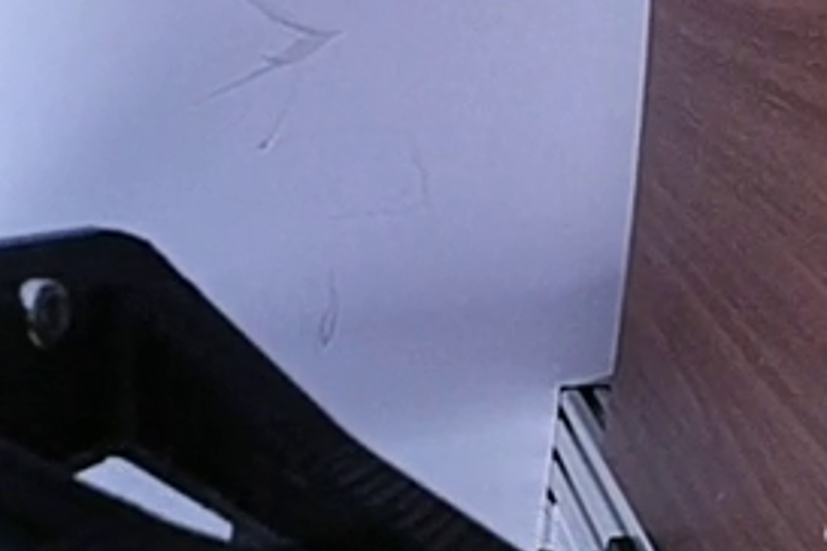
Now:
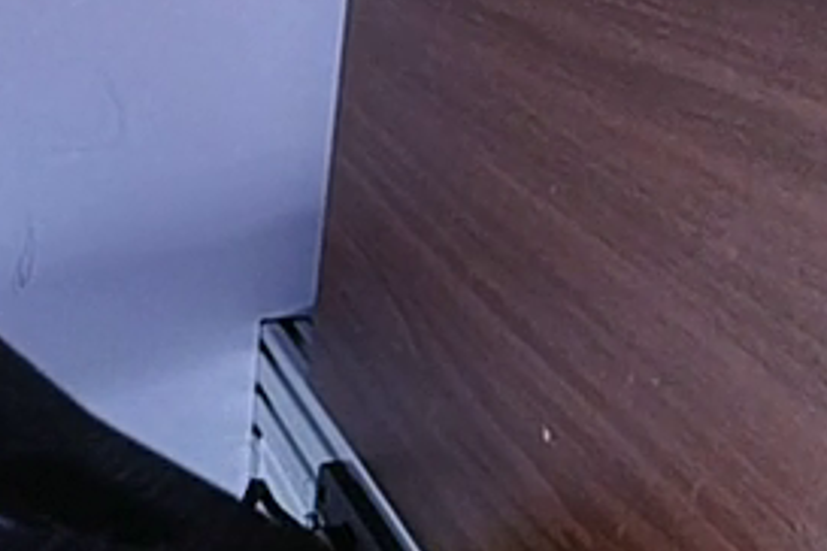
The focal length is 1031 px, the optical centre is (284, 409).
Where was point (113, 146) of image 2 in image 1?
[416, 210]
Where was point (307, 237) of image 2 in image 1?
[608, 306]
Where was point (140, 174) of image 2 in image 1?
[443, 238]
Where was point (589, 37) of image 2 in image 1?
out of view
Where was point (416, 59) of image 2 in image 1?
[713, 136]
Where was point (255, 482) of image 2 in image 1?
out of view
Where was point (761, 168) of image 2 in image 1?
out of view
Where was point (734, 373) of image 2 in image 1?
out of view
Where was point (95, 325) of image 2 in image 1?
[394, 385]
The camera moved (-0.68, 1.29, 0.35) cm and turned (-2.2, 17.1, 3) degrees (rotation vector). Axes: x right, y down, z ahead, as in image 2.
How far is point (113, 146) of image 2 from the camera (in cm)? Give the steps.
In image 1: (416, 210)
Lens distortion: too large to triangulate
Depth by eye ≈ 51.4 cm
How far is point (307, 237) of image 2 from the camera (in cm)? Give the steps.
In image 1: (608, 306)
Lens distortion: too large to triangulate
Depth by eye ≈ 57.9 cm
